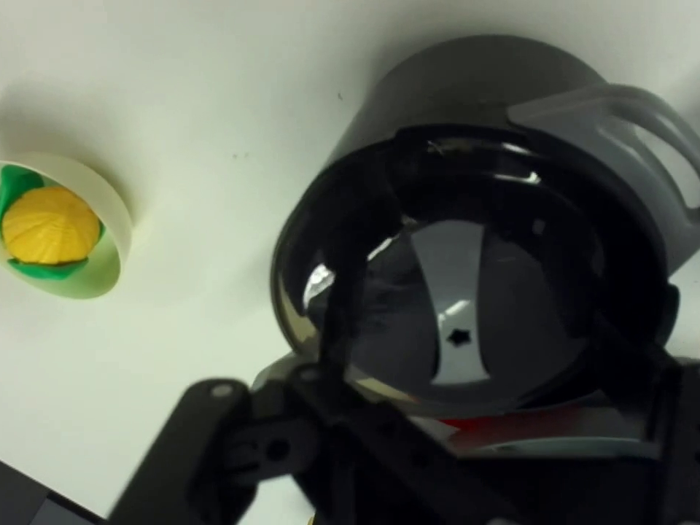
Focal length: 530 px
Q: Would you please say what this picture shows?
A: The picture shows a dark gripper over a grey and black pot-like container on a white surface, with a small pale cup holding a yellow and green object to the left.
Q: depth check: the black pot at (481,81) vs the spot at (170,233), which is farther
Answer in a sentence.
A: Measured from the camera, the farther of the black pot at (481,81) and the spot at (170,233) is the spot at (170,233).
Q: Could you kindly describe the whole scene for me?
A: A large grey and black container with a handle on its side sits on a white surface, with its shiny black top facing the camera. To the left is a small pale cup or bowl holding a rounded yellow object with green parts. Black gripper parts fill much of the bottom of the view, and something red shows just below the container.
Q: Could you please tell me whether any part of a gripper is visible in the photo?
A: Yes, dark gripper parts are visible along the bottom of the photo.
